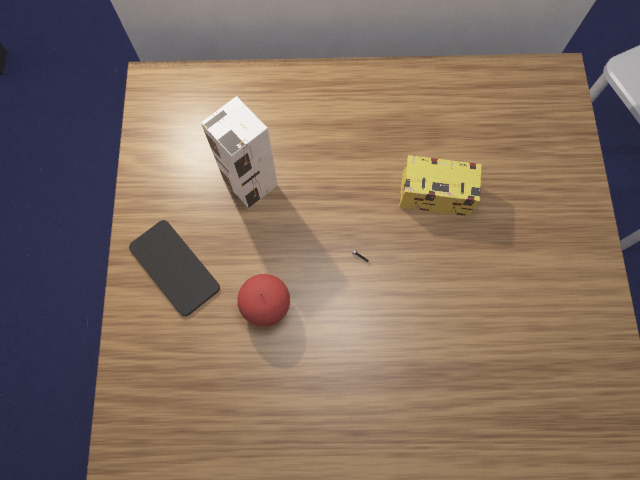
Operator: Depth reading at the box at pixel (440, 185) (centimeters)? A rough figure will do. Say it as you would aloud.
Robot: Eighty-nine centimetres.
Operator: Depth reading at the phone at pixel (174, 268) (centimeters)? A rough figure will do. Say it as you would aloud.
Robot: Ninety-one centimetres.
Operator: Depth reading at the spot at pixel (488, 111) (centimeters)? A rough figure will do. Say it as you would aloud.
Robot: One hundred one centimetres.
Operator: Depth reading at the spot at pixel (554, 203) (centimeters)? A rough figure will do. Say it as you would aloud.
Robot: Ninety-five centimetres.
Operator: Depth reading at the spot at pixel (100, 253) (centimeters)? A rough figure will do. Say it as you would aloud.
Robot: One hundred seventy-one centimetres.
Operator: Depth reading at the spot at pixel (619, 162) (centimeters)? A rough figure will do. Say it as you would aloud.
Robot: One hundred eighty-one centimetres.
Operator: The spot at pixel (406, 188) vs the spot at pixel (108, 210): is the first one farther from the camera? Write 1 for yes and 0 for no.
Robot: 0
